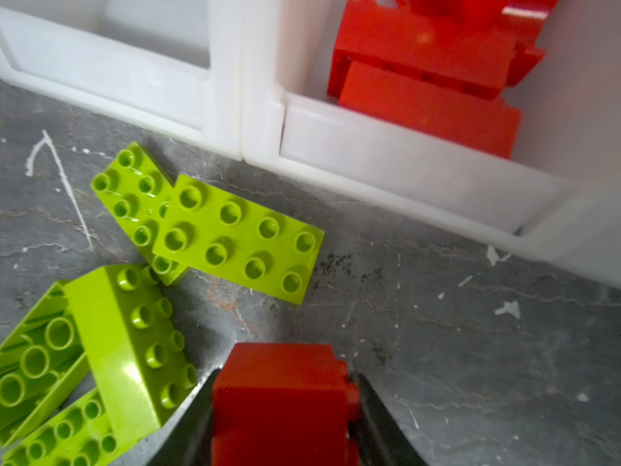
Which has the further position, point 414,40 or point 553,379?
point 553,379

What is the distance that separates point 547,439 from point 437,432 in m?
0.047

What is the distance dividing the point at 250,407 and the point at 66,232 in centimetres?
13.9

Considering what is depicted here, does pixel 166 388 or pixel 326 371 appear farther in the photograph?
pixel 166 388

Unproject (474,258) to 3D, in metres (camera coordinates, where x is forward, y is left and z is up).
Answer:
(0.131, -0.077, -0.012)

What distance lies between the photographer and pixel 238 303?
0.422 feet

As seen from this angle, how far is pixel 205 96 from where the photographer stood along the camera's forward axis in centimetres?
8.9

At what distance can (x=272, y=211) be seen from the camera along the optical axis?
4.20 inches

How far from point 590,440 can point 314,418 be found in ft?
0.463

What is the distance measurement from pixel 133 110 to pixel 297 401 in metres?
0.115

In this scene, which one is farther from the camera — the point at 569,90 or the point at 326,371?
the point at 569,90

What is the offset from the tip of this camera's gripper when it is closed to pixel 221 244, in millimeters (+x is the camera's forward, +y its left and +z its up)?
(5, 25, 46)

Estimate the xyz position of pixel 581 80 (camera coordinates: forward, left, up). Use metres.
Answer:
(0.104, -0.097, 0.052)

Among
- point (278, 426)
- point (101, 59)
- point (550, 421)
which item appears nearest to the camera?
point (278, 426)

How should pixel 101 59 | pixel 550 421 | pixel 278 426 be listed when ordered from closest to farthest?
pixel 278 426, pixel 101 59, pixel 550 421

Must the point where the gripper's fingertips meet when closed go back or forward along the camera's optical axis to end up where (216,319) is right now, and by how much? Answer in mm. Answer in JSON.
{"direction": "forward", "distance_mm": 34}

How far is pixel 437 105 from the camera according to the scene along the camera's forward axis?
0.323ft

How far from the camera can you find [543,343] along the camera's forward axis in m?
0.129

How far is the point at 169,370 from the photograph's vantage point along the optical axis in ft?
0.355

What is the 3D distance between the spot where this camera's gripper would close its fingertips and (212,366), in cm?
5.3

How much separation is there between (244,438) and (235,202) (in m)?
0.071

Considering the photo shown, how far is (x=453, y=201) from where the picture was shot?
3.74 inches

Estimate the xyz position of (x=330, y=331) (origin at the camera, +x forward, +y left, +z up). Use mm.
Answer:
(128, -9, -45)

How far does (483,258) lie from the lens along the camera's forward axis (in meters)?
0.131

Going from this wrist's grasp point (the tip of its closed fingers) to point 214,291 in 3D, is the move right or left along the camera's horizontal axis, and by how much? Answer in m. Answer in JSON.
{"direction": "left", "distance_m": 0.040}

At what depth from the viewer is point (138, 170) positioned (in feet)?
0.402

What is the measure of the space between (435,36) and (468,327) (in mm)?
116
